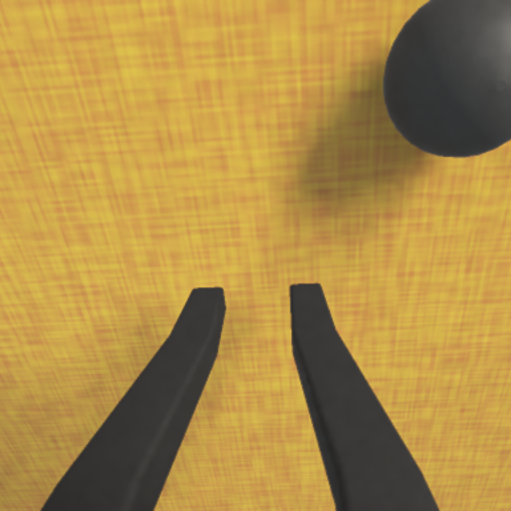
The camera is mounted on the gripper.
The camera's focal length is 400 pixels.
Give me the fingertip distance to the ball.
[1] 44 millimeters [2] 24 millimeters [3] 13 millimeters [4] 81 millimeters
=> [4]
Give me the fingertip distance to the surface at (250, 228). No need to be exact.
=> 30 millimeters
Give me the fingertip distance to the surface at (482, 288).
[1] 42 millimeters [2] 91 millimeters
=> [2]
